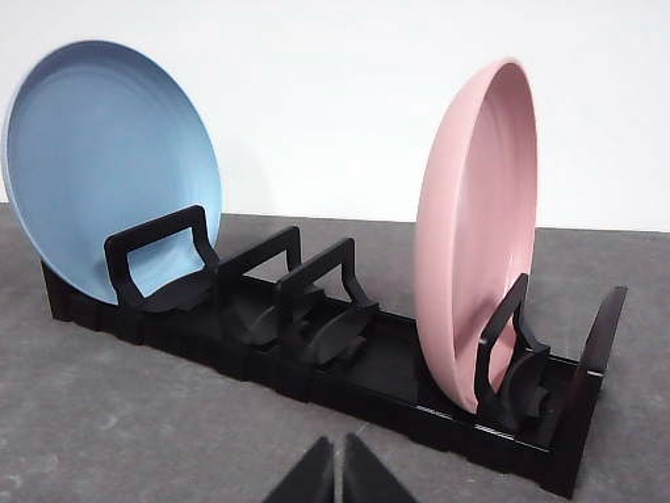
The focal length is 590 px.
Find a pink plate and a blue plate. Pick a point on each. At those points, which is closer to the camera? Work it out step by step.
Pink plate: pixel (474, 233), depth ≈ 38.6 cm
Blue plate: pixel (107, 147), depth ≈ 47.4 cm
Compare the depths: 38.6 < 47.4
Closer: pink plate
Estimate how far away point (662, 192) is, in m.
0.70
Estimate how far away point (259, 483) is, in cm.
32.2
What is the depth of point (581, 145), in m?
0.68
